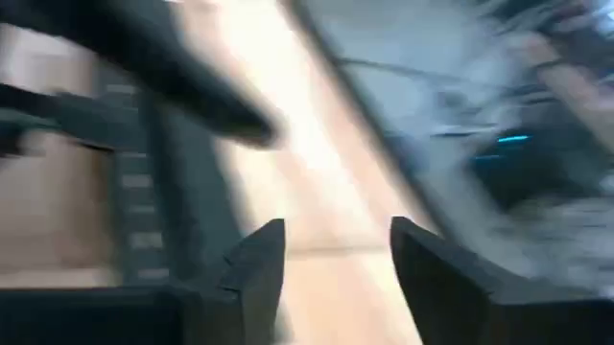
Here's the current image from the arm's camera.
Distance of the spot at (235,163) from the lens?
297 millimeters.
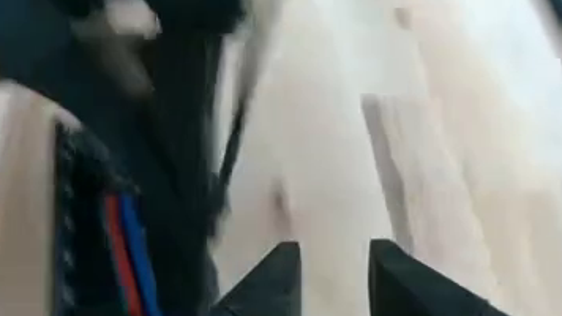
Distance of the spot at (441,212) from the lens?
239 millimeters.
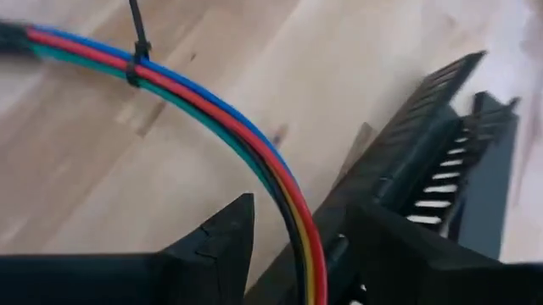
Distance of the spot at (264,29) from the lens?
190 millimeters.
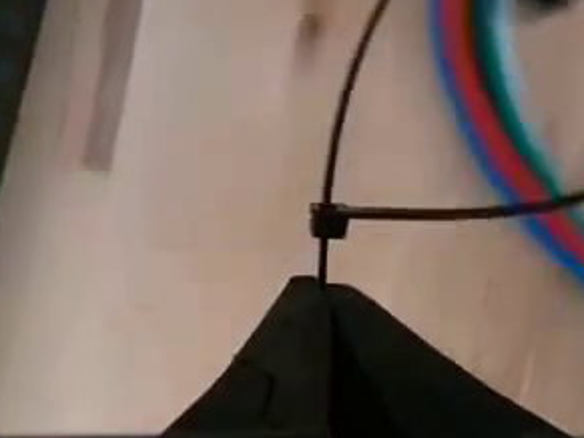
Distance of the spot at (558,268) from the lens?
194 millimeters.
